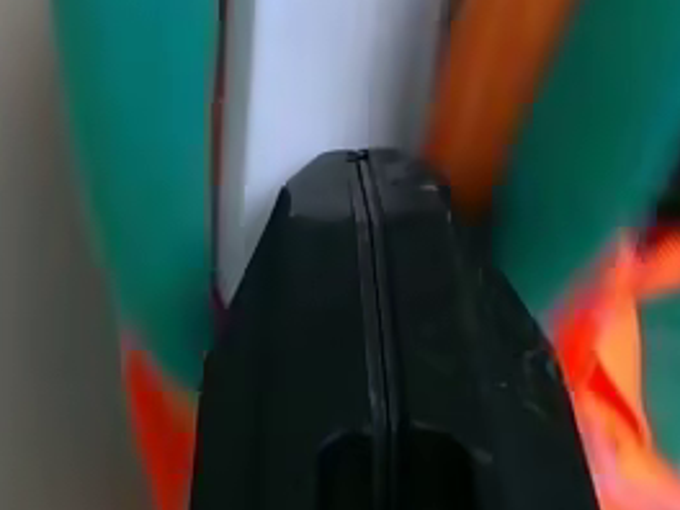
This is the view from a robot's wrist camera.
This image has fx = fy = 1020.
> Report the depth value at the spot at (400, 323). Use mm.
87 mm.
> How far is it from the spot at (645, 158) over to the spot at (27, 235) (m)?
0.218 m.
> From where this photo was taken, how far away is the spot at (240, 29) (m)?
0.115 m.
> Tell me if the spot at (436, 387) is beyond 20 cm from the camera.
No.
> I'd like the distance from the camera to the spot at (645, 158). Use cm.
10.8 cm.
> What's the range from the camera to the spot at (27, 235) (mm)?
289 mm.
